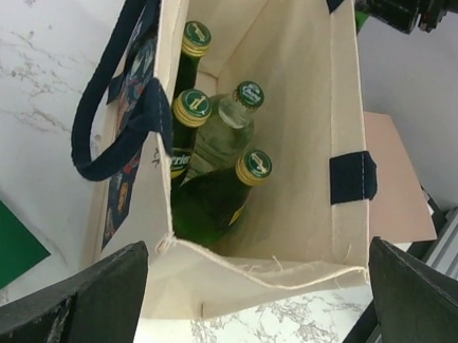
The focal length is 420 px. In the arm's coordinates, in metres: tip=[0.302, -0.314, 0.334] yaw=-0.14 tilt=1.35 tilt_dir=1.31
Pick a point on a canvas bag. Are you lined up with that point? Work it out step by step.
Canvas bag: at (274, 3)
Where the gripper would land if lowered vertically: (106, 341)
Offset right in the picture ~ 0.092 m
Offset up in the picture ~ 0.327 m
Picture right, in the arm's axes = (cos(yaw), sin(yaw)) = (cos(-0.14), sin(-0.14)) = (0.990, -0.140)
Picture up, in the arm's axes = (-sin(yaw), cos(yaw)) = (0.140, 0.990)
Move = offset right * picture right + offset up * picture up = 0.092 * (0.990, -0.140) + 0.327 * (0.140, 0.990) = (0.137, 0.311) m
Goal = tip + move = (0.302, -0.314) + (0.137, 0.311) = (0.439, -0.003) m
Length of the move = sqrt(0.137**2 + 0.311**2) = 0.340 m
Lined up (within 0.02 m)? 0.340 >= 0.02, so no
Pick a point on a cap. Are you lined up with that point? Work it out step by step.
Cap: at (253, 167)
Where the gripper would land if lowered vertically: (106, 341)
Offset right in the picture ~ 0.064 m
Offset up in the picture ~ 0.117 m
Picture right, in the arm's axes = (cos(yaw), sin(yaw)) = (cos(-0.14), sin(-0.14)) = (0.990, -0.140)
Picture up, in the arm's axes = (-sin(yaw), cos(yaw)) = (0.140, 0.990)
Move = offset right * picture right + offset up * picture up = 0.064 * (0.990, -0.140) + 0.117 * (0.140, 0.990) = (0.080, 0.107) m
Goal = tip + move = (0.302, -0.314) + (0.080, 0.107) = (0.382, -0.207) m
Length of the move = sqrt(0.080**2 + 0.107**2) = 0.134 m
Lined up (within 0.02 m)? 0.134 >= 0.02, so no
